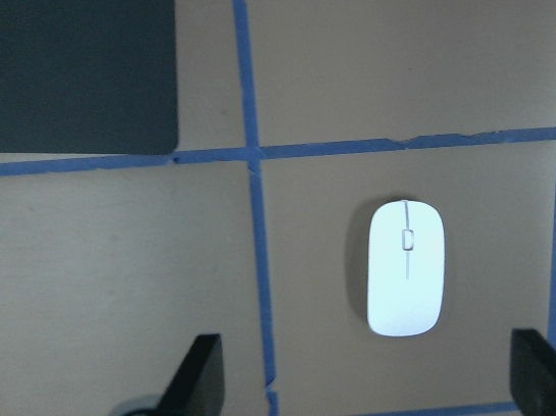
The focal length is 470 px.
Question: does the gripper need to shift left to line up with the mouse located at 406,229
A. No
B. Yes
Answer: A.

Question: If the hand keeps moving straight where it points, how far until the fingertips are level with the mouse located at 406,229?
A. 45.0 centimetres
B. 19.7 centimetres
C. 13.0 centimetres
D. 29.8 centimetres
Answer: B.

